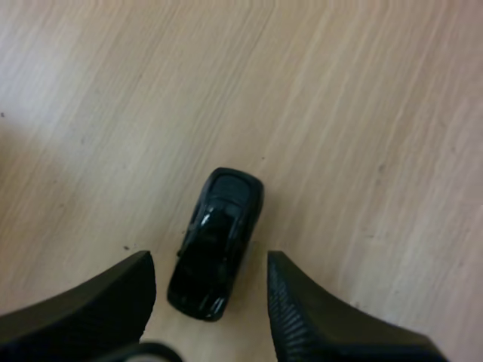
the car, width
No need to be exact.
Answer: Approximately 27 millimeters.
